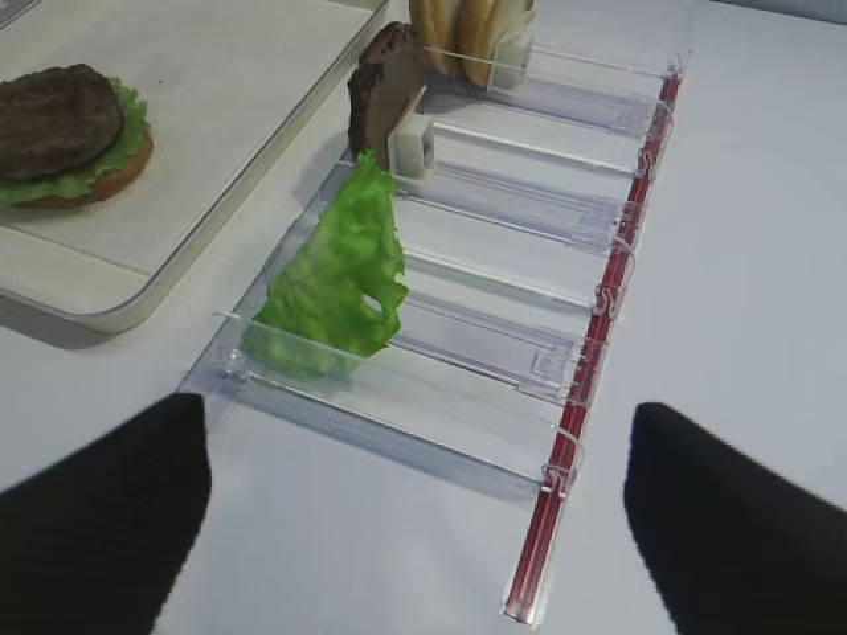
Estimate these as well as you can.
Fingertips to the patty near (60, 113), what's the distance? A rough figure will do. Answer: Right now, the patty near (60, 113) is 38 cm from the gripper tips.
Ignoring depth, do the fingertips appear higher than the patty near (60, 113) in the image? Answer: No.
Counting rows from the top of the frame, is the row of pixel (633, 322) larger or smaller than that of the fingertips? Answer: The row number is smaller for pixel (633, 322).
